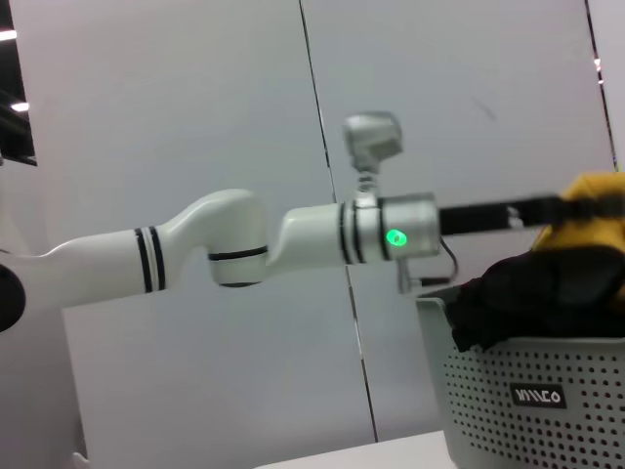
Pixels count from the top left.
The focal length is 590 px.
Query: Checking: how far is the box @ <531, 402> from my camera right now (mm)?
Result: It's roughly 548 millimeters from the lens.
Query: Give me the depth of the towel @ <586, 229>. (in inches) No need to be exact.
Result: Somewhere near 21 inches.
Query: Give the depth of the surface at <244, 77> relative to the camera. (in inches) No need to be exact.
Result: It's about 33 inches away.
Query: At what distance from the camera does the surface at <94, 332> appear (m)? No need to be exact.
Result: About 0.81 meters from the camera.
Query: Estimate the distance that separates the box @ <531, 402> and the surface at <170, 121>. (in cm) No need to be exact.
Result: Straight line: 58 centimeters.
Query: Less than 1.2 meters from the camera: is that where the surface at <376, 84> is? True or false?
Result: true
